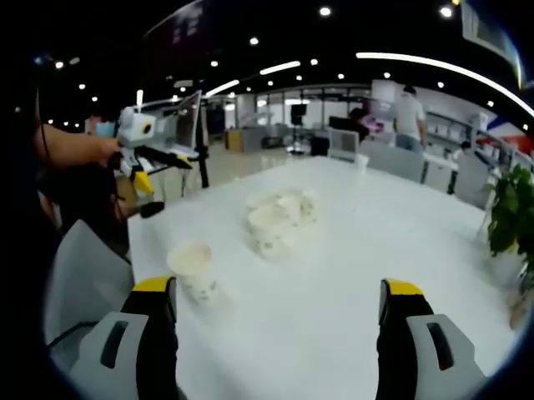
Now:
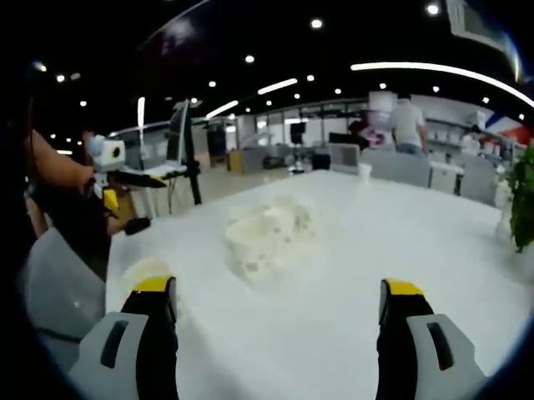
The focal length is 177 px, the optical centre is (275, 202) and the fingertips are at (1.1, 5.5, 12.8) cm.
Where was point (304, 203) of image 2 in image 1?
[309, 194]
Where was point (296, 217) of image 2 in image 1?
[301, 204]
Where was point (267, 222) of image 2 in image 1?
[279, 210]
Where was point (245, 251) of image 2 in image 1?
[264, 234]
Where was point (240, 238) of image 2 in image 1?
[261, 224]
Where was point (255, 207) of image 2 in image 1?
[268, 195]
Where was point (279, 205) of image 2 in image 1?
[287, 195]
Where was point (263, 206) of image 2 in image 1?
[274, 195]
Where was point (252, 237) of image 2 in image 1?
[267, 223]
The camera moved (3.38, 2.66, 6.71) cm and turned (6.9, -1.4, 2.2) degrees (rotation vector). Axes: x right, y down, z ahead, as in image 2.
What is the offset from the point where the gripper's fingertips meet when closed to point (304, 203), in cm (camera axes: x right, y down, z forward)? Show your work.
Same point in image 1: (309, 194)
Lens distortion: small
Without the rotation = (309, 194) rotated by (-6.9, 1.4, -2.2) degrees = (314, 214)
Shift in y = 214 - 203 = 11 px
Pixels from centre = 214 - 202 = 12 px
Depth = (focal length * move down - pixels from centre * move ahead) / shift = (177 * 2.66 - 12 * 6.71) / 11 = (470.82 - 80.52) / 11 = 390.3 / 11 = 35.5 cm
Right of the camera: about 6.1 cm
Down from the camera: about 0.3 cm
Offset = (right, down, depth) - fingertips = (6.1, 0.3, 35.5) - (1.1, 5.5, 12.8) = (5.0, -5.2, 22.7) cm
Between the fingers? no
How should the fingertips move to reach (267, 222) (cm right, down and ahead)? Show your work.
Same point in image 1: (279, 210)
Lens distortion: small
Without the rotation = (279, 210) rotated by (-6.9, 1.4, -2.2) degrees = (284, 231)
Shift in x = 284 - 267 = 17 px
Pixels from centre = 284 - 275 = 9 px
Depth = (focal length * move right - pixels from centre * move ahead) / shift = (177 * 3.38 - 9 * 6.71) / 17 = (598.26 - 60.39) / 17 = 537.87 / 17 = 31.6 cm
Right of the camera = (x - centre x) * depth / focal length = (267 - 275) * 31.6 / 177 = -1.4 cm
Down from the camera = (y - centre y) * depth / focal length = (222 - 202) * 31.6 / 177 = 3.6 cm
Offset = (right, down, depth) - fingertips = (-1.4, 3.6, 31.6) - (1.1, 5.5, 12.8) = (-2.5, -1.9, 18.8) cm
Between the fingers? no
